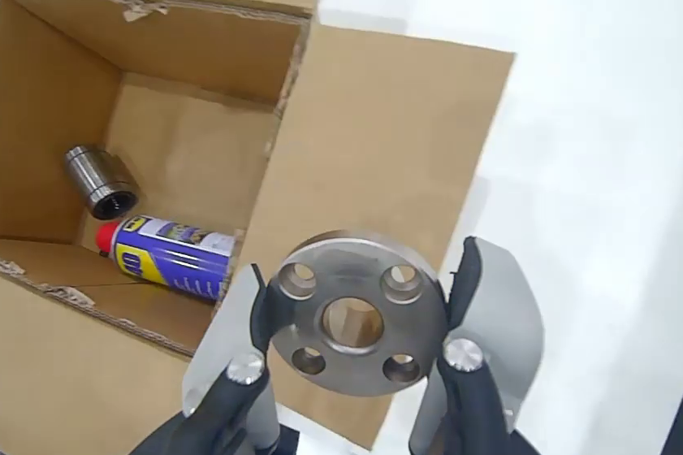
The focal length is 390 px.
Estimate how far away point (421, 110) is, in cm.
21.2
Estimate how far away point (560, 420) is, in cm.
34.8
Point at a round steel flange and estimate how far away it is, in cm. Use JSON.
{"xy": [365, 330], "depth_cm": 12.2}
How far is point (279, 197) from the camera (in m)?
0.242
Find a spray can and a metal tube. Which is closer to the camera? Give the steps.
Spray can: at (166, 253), depth ≈ 36.5 cm
Metal tube: at (109, 196), depth ≈ 40.8 cm
Comparison: 36.5 < 40.8
Closer to the camera: spray can
